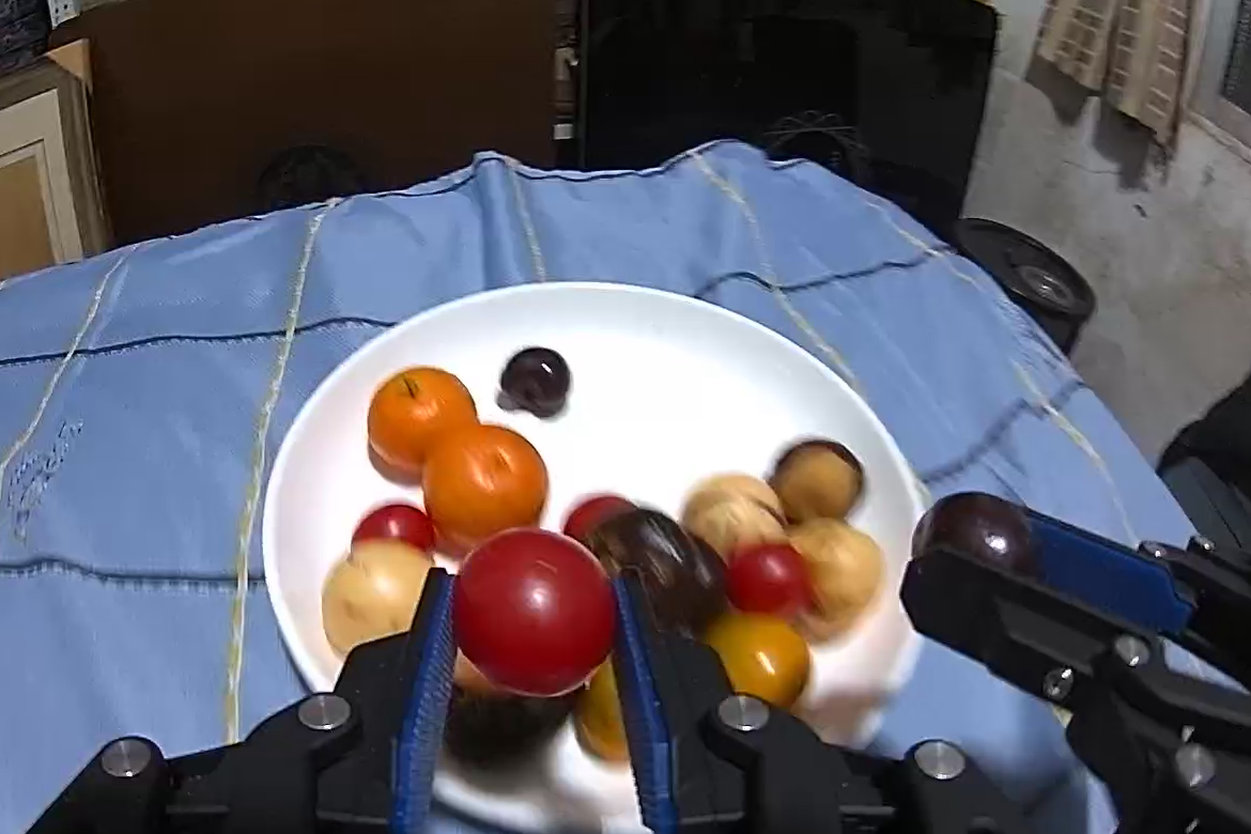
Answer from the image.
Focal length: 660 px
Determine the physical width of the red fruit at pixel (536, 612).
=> 1.1 inches
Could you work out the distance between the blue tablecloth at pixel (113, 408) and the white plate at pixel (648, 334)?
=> 11.4 inches
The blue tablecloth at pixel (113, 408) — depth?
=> 12.2 inches
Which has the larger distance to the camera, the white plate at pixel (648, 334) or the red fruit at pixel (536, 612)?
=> the white plate
